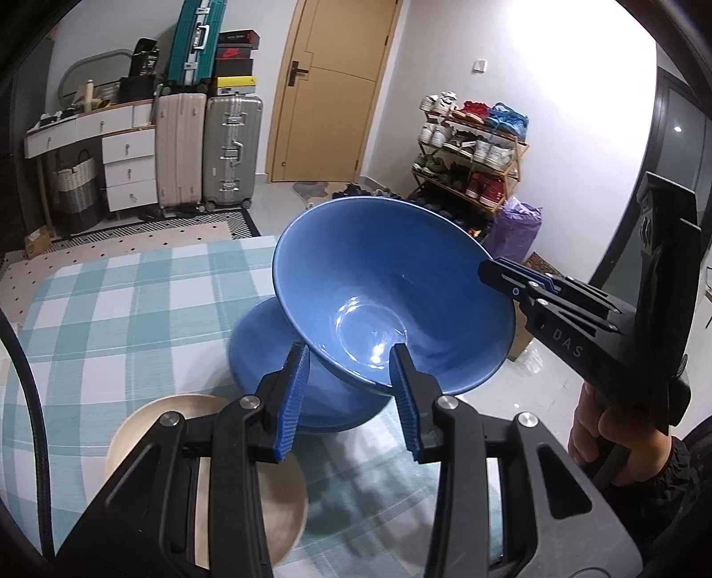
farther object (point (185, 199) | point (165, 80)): point (185, 199)
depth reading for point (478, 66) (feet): 5.2
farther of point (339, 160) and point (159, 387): point (339, 160)
